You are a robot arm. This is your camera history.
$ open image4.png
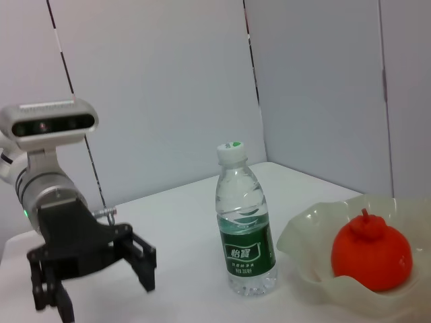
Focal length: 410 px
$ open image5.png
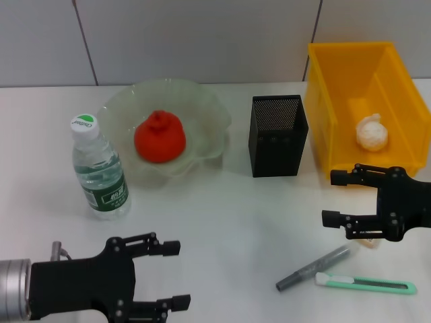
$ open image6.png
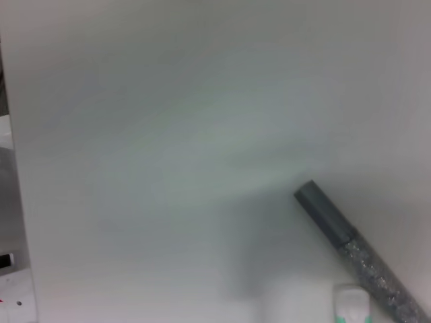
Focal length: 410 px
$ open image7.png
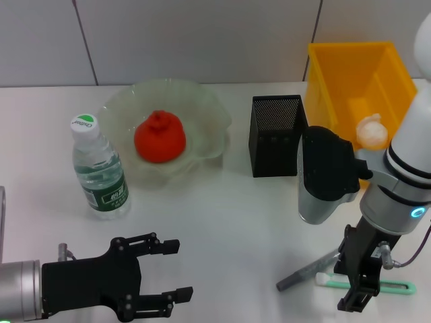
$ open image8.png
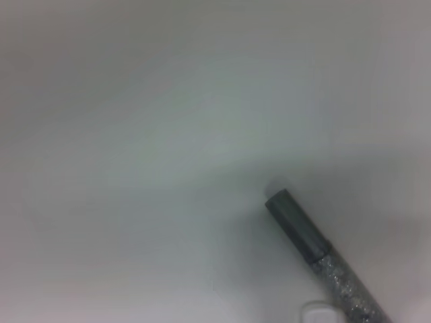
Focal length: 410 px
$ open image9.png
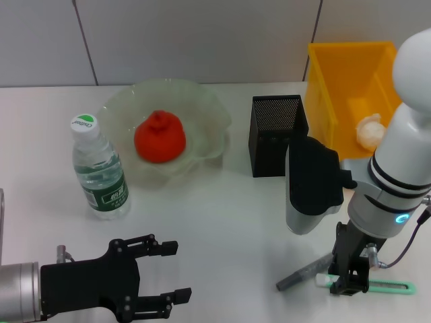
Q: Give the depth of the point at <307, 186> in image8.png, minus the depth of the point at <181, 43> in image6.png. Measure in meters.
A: -0.034 metres
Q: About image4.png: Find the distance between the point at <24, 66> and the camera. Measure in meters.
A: 0.764 metres
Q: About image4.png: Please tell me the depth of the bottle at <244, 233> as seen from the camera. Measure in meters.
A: 0.449 metres
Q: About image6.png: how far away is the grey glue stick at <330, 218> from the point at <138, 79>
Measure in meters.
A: 0.124 metres
